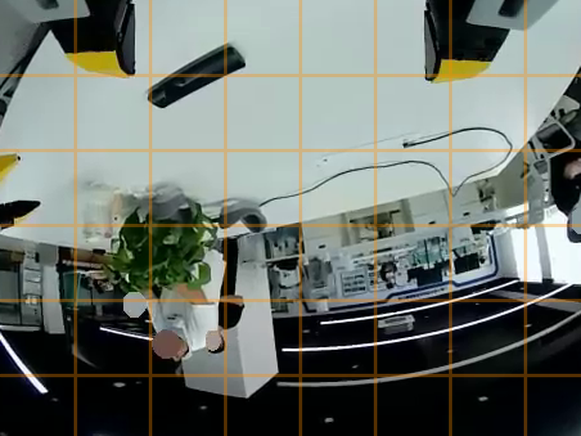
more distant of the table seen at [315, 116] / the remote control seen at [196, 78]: table
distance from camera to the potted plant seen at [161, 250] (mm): 708
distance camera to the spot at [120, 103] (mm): 328
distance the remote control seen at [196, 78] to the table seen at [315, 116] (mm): 228
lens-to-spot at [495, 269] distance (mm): 4653
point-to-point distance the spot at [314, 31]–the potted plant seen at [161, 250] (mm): 671
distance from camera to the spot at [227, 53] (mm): 279
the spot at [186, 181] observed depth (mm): 653
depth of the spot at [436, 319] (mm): 4692
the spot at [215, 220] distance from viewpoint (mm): 1002
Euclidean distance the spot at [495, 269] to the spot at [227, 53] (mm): 6502
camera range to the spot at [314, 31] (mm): 273
